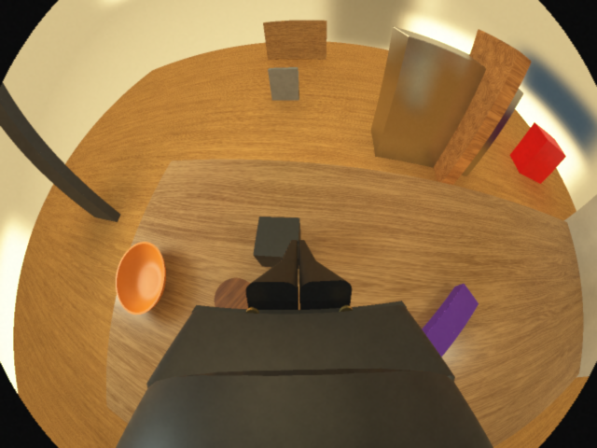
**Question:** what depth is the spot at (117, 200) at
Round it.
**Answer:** 125 centimeters

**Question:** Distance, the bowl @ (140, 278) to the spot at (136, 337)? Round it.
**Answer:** 9 centimeters

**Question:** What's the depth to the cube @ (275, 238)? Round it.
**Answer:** 22 centimeters

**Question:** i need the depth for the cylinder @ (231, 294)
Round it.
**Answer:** 21 centimeters

